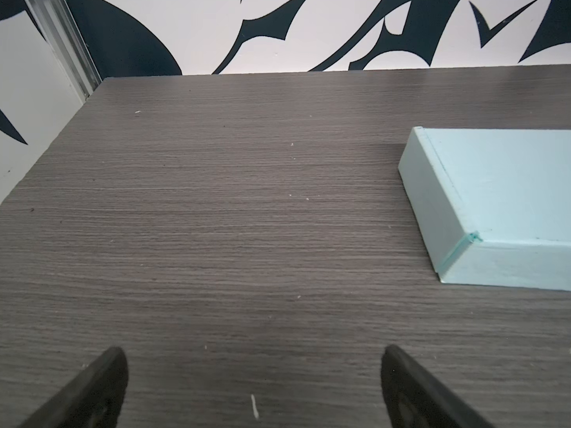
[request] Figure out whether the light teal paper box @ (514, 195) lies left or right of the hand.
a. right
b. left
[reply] a. right
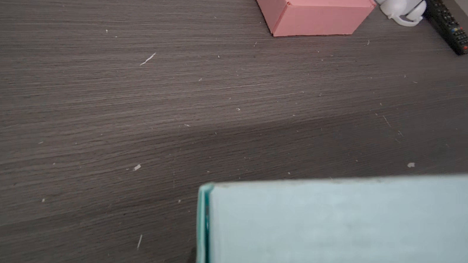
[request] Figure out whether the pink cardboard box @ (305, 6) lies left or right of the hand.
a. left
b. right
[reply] b. right
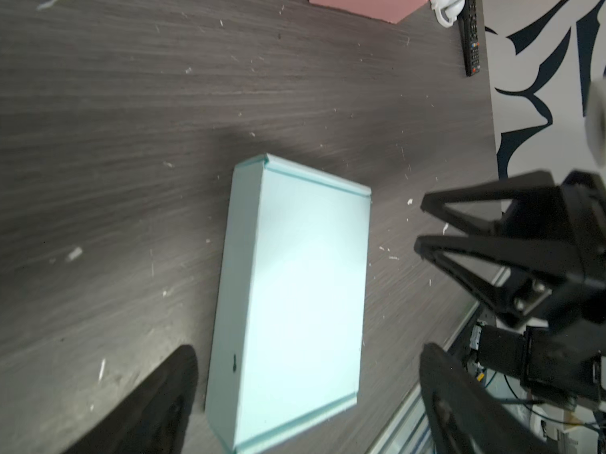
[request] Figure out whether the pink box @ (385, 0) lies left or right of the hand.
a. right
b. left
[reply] a. right
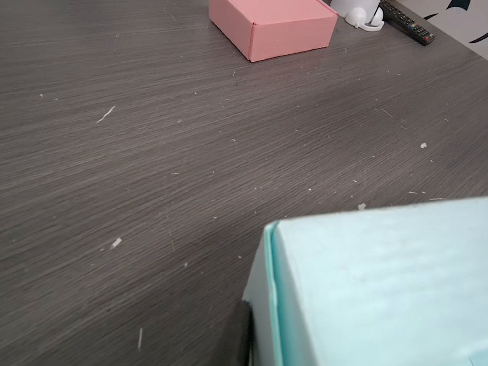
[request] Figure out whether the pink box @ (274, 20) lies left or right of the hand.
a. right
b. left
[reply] a. right
